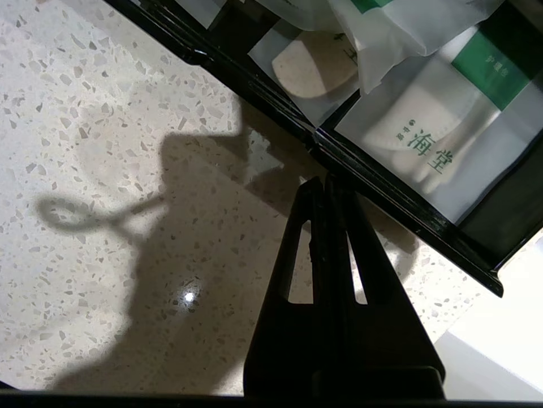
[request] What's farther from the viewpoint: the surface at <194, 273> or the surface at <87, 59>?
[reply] surface at <194, 273>
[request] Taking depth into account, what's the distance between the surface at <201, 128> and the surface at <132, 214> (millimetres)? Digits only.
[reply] 54
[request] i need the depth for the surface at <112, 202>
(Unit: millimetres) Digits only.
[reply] 179
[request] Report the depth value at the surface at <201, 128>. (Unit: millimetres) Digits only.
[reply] 167
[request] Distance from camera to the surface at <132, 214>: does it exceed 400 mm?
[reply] no
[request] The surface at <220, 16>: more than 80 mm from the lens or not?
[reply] yes
